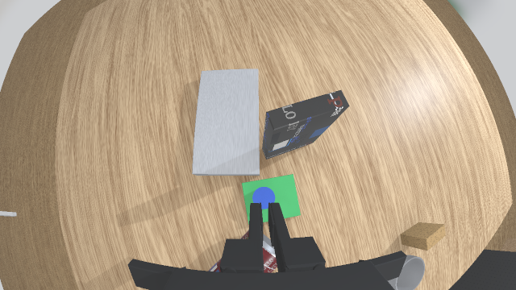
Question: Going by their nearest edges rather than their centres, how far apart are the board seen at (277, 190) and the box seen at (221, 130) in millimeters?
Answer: approximately 6 mm

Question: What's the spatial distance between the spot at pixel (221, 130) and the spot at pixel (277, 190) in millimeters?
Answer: approximately 102 mm

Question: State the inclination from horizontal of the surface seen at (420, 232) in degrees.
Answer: approximately 90 degrees

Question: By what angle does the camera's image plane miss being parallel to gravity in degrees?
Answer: approximately 76 degrees

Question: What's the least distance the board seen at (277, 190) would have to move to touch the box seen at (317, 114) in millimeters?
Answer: approximately 25 mm

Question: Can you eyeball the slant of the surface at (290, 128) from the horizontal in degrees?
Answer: approximately 89 degrees

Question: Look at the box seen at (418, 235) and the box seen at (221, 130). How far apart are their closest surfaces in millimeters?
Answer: approximately 233 mm

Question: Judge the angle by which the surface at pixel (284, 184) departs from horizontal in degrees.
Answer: approximately 0 degrees

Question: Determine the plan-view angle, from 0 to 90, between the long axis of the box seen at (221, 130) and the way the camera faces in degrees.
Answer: approximately 2 degrees

